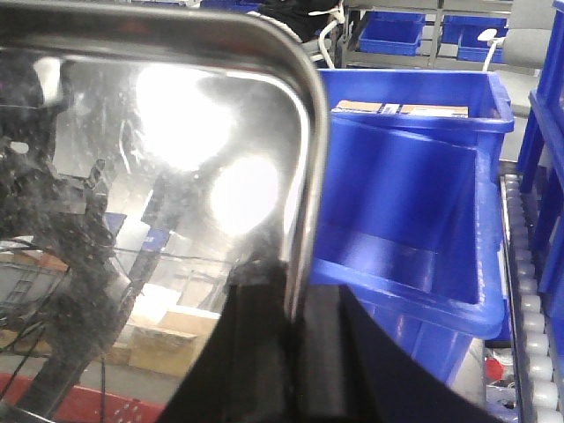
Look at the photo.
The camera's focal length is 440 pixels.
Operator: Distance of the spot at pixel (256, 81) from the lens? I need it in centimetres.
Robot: The depth is 17.5 cm.
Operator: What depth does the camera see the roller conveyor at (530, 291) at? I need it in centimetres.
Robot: Close to 55.3 cm.
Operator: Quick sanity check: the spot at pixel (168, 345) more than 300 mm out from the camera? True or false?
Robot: false
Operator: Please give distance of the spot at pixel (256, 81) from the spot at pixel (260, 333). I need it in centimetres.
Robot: They're about 10.9 cm apart.
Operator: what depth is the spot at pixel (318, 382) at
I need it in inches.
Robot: 3.5 in from the camera.
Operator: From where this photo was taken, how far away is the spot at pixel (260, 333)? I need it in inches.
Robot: Somewhere near 3.9 in.
